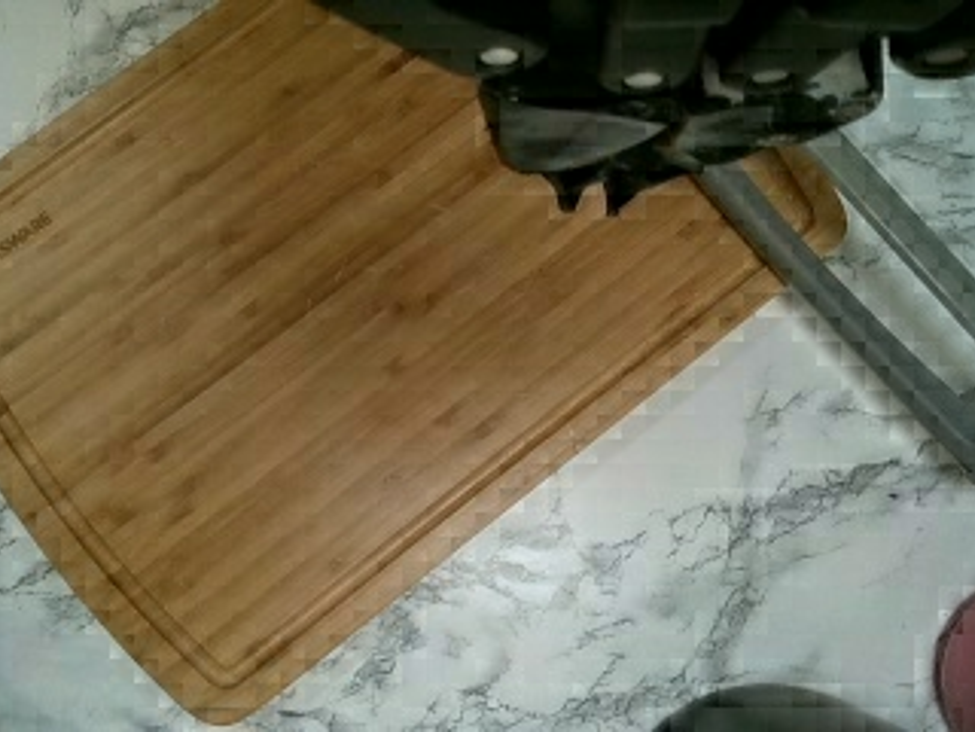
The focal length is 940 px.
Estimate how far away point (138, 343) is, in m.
0.47
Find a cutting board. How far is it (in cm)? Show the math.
Pixel: (303, 352)
Edge pixels: (132, 68), (490, 516)
Size in pixels = sqrt((490 - 132)^2 + (516 - 68)^2) = 573 px
Actual size ≈ 29.7 cm
Distance from the camera = focal length * actual size / size in pixels = 940 * 29.7 / 573 = 48.7 cm
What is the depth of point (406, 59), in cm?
48.9
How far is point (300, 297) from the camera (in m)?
0.47
